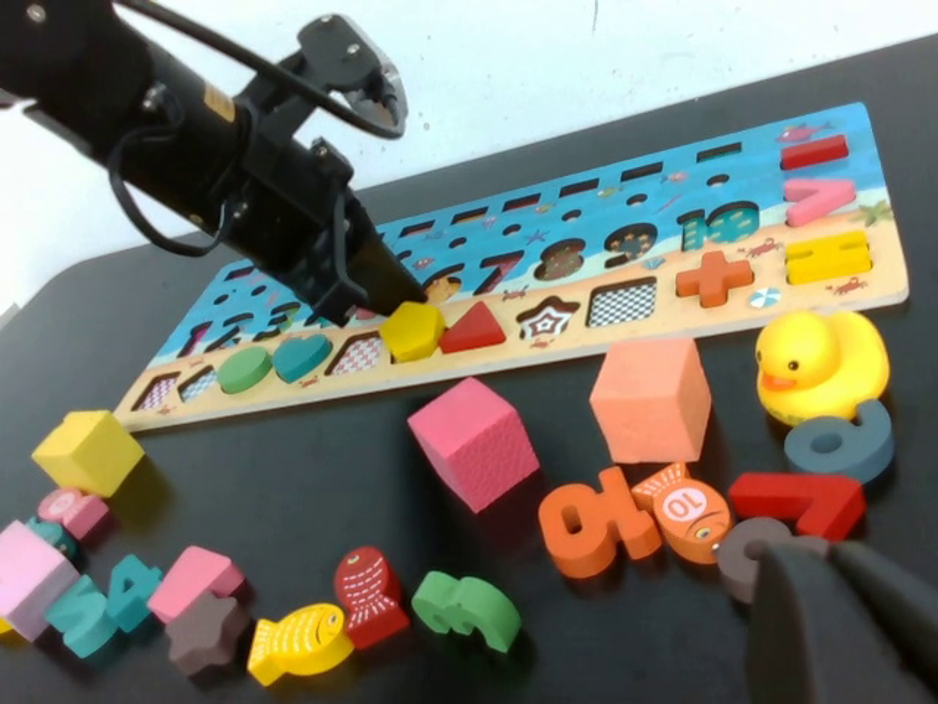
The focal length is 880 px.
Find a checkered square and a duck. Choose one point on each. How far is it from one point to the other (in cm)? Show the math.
Checkered square: at (623, 304), depth ≈ 37.4 cm
Duck: at (822, 363), depth ≈ 27.6 cm
Difference in the image plane ≈ 4.9 cm
Depth difference = 37.4 − 27.6 = 9.8 cm
Distance = √(difference in the image plane² + depth difference²) = √(4.9² + 9.8²) = 11.0 cm
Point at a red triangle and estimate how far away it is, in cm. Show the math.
Position in the image: (477, 330)
Opposite edges: (445, 352), (495, 319)
Span in pixels = √((495 − 445)² + (352 − 319)²) = 60 px
Real span ≈ 2.7 cm
Depth = focal length × real span ÷ span in pixels = 880 × 2.7 ÷ 60 = 39.6 cm
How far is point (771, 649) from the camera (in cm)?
10.5
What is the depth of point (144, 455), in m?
0.440
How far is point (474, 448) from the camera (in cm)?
30.9
